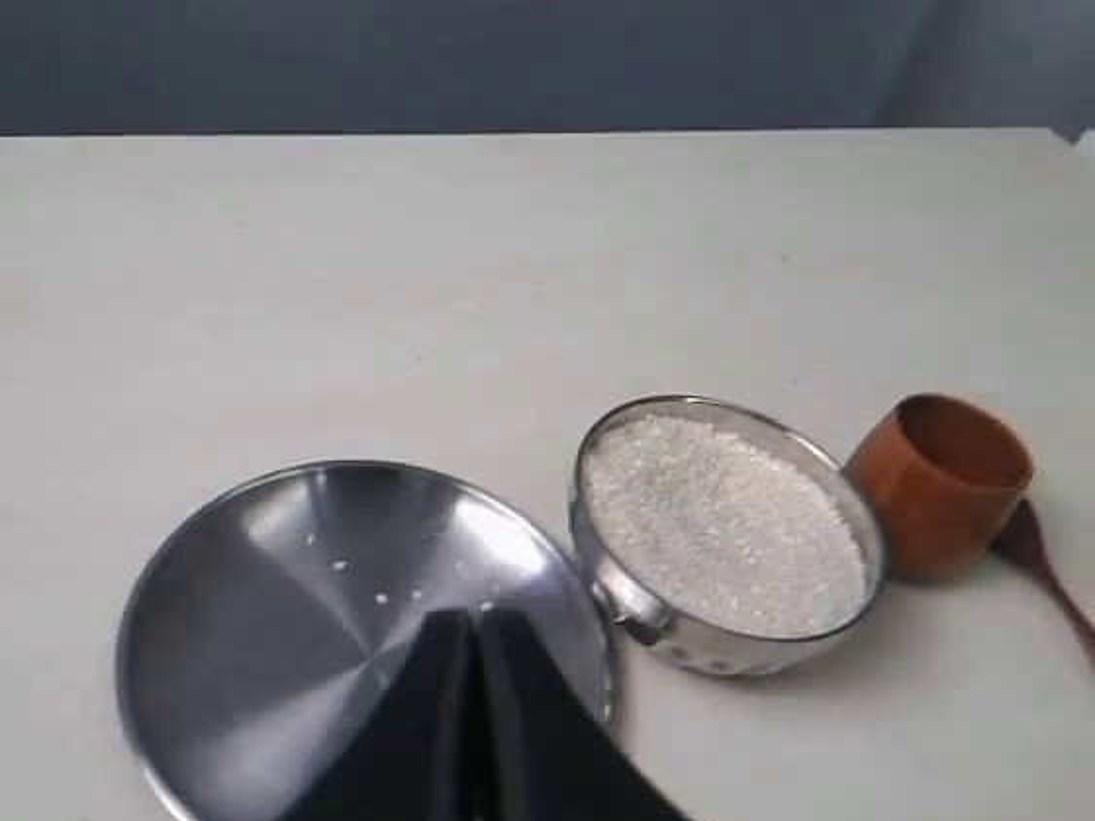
Side to side, the width of the bowl at (700, 645) is about 13.4 cm.
In terms of distance to the camera, between the spoon at (1019, 543) and the bowl at (700, 645) the larger belongs to the spoon.
The reddish-brown wooden cup at (945, 471) is at a depth of 50.6 cm.
